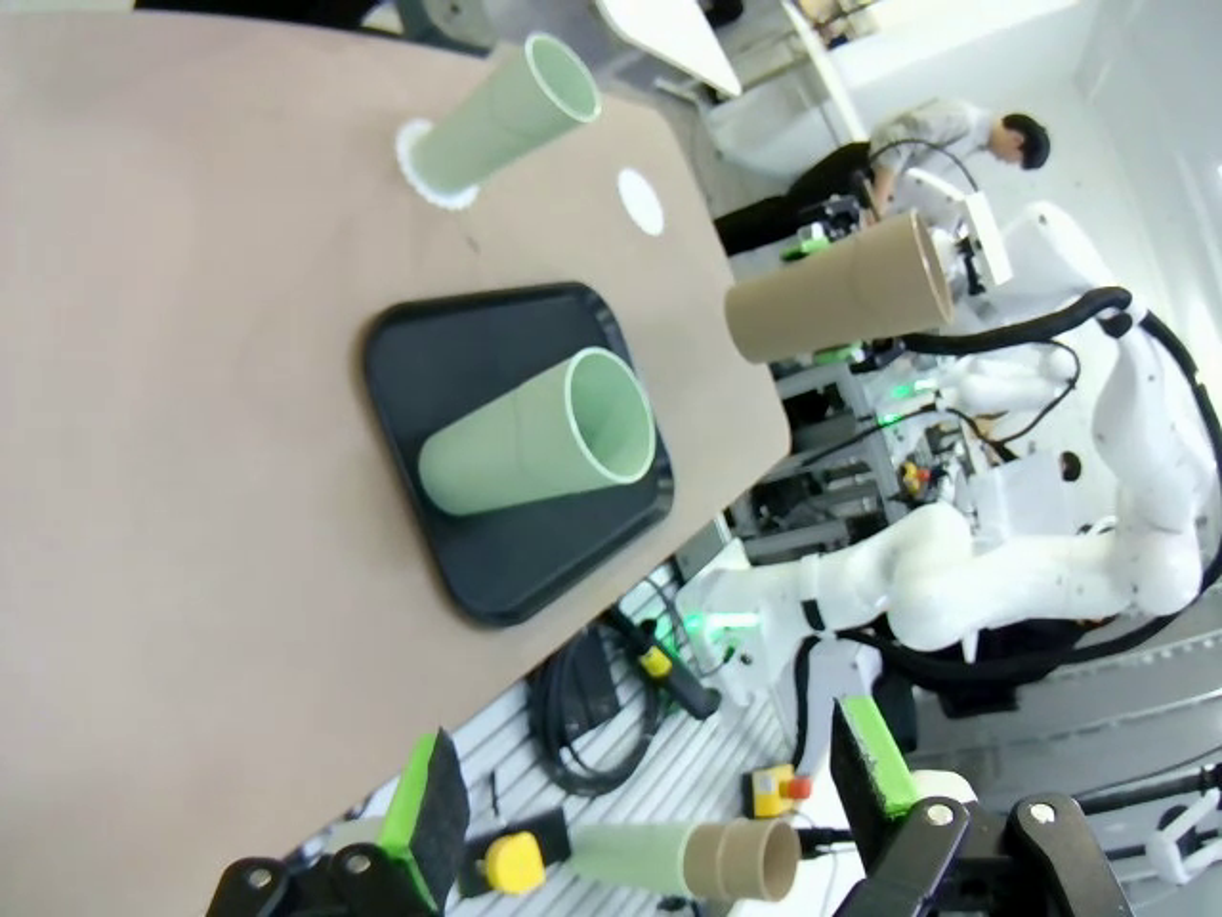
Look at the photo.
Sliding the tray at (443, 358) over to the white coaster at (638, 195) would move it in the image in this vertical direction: up.
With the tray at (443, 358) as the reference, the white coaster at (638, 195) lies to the right in the picture.
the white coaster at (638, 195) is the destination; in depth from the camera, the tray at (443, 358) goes farther
